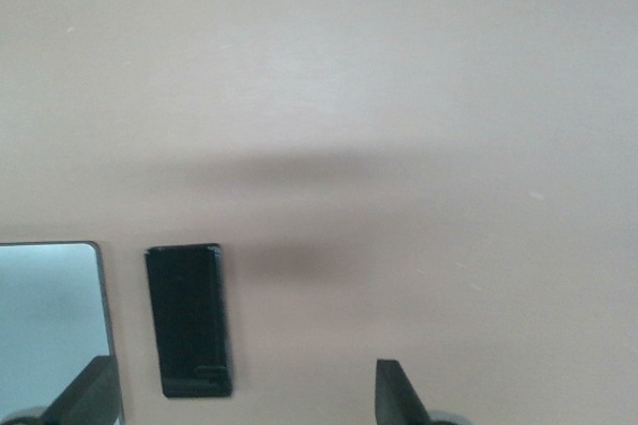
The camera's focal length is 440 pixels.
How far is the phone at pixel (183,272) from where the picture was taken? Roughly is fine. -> Approximately 42 centimeters.
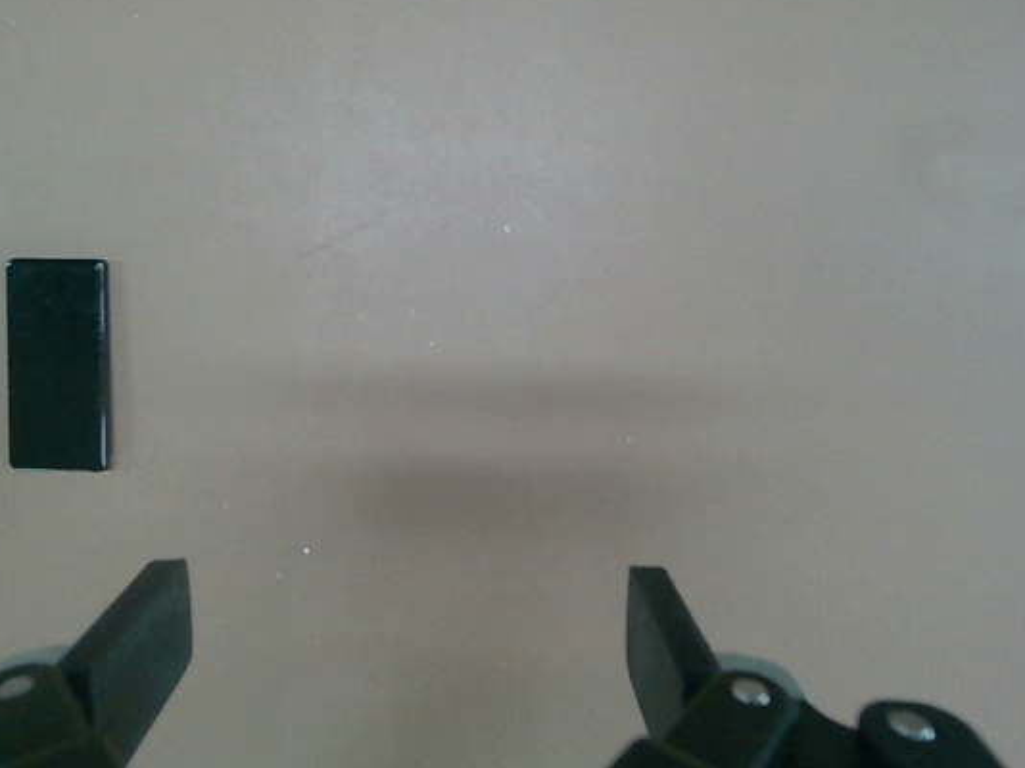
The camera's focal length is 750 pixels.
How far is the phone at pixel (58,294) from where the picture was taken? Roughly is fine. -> Approximately 54 centimeters.
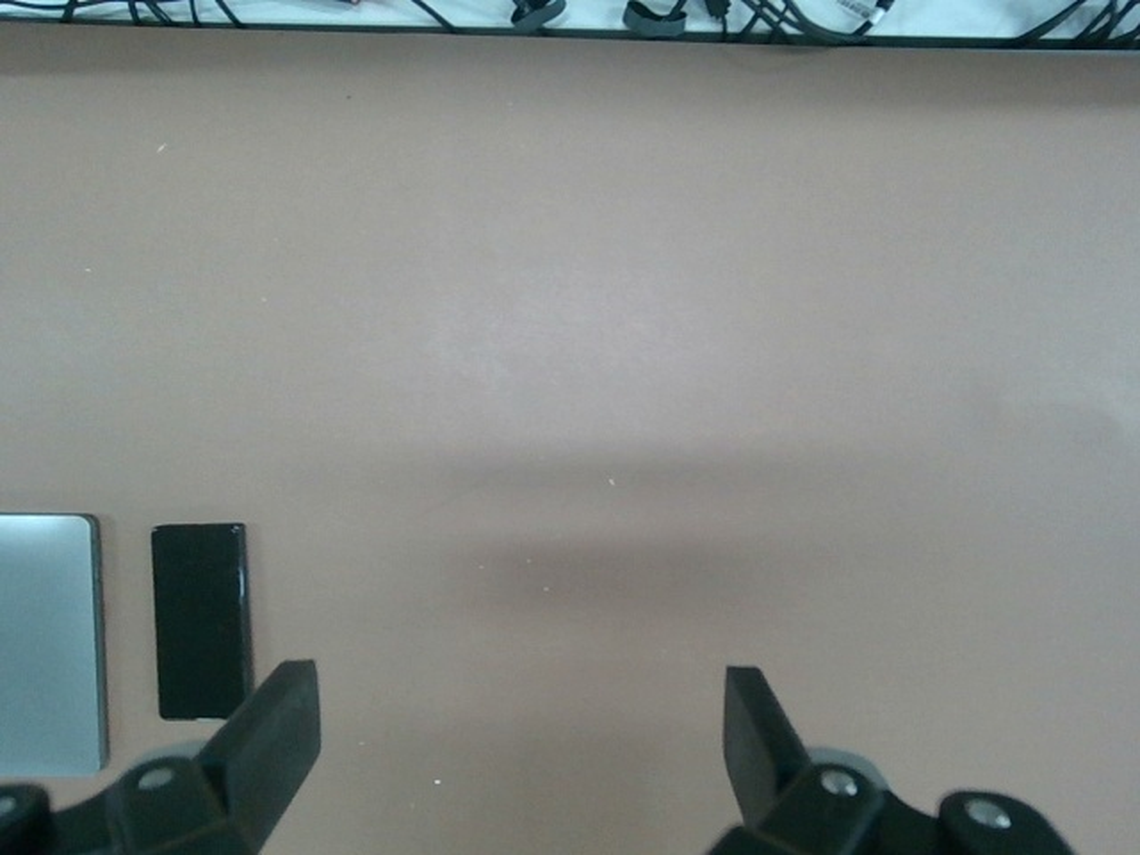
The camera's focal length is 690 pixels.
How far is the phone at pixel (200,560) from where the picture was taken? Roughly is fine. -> Approximately 54 centimeters.
